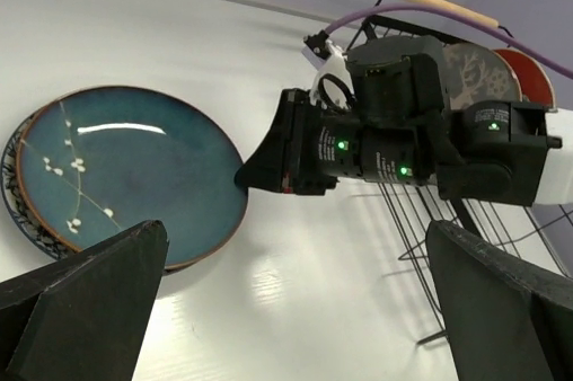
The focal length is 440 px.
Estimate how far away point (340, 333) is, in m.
0.471
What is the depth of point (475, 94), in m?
0.628
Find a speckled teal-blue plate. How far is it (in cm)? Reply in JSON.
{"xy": [112, 159], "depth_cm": 43.4}
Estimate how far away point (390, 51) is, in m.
0.329
